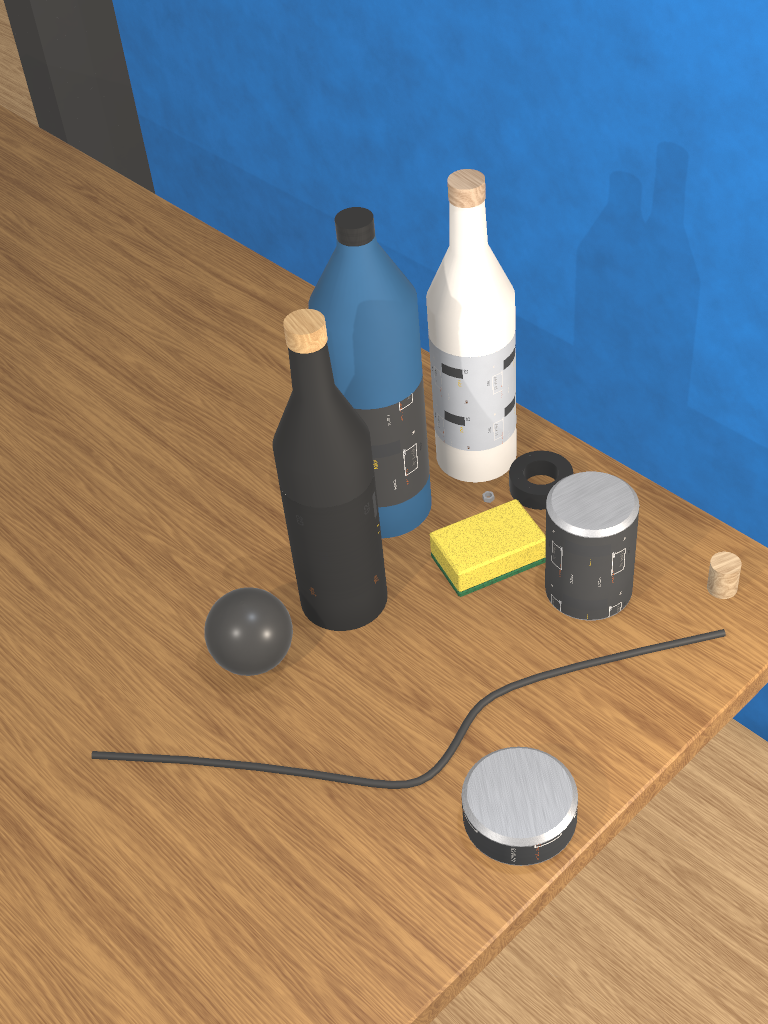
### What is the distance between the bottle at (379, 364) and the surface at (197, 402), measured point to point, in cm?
Around 34.7 cm.

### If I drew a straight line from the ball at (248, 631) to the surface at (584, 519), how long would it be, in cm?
Around 28.1 cm.

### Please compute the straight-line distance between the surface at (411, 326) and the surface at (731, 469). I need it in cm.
Around 69.8 cm.

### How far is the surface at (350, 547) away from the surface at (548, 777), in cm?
Around 24.0 cm.

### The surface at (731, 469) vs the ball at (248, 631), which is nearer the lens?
The ball at (248, 631).

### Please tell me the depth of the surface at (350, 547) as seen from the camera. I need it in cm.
Around 110.6 cm.

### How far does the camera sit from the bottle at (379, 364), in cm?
Around 110.5 cm.

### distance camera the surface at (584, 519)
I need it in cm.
Around 109.4 cm.

